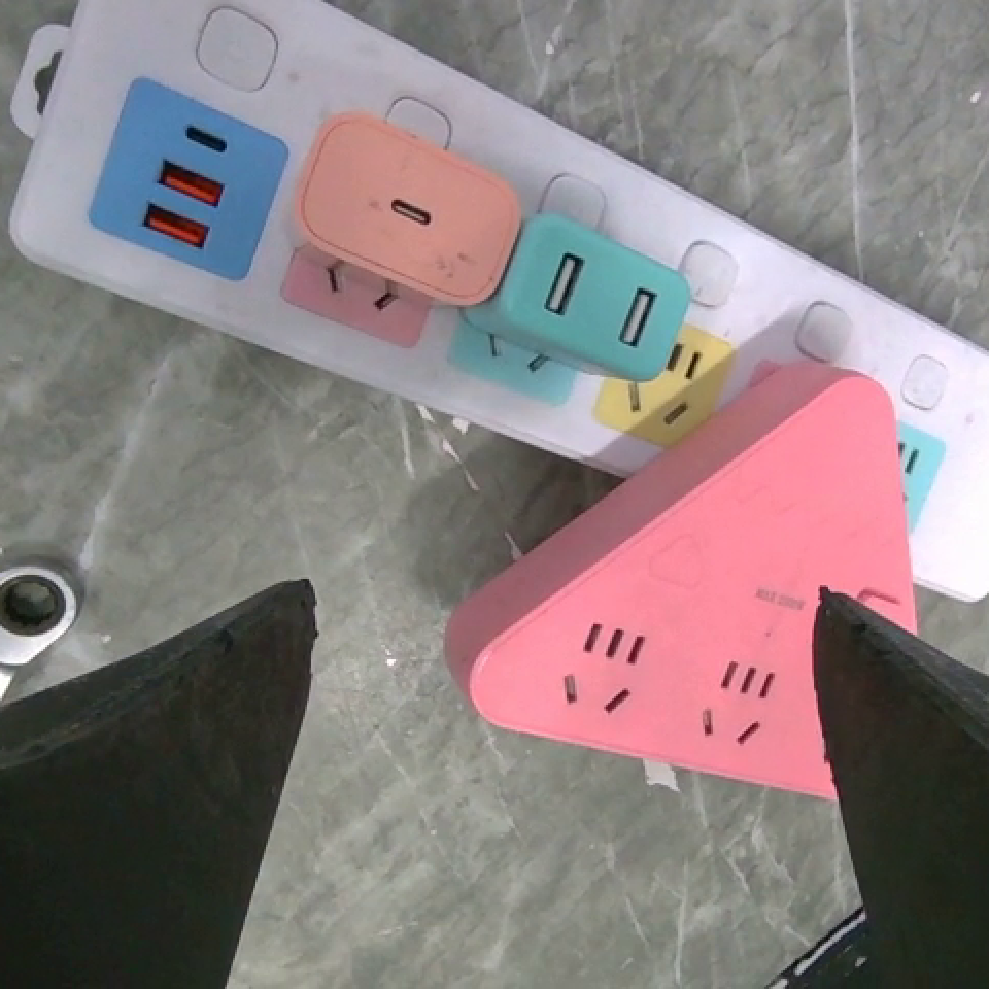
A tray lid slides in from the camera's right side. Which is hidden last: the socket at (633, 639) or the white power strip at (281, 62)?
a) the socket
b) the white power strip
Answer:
b)
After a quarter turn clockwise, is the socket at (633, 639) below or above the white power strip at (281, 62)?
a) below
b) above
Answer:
a)
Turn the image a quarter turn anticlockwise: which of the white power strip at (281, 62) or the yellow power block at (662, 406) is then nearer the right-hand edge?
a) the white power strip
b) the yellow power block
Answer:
b)
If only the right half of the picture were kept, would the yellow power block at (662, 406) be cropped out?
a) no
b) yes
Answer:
a)
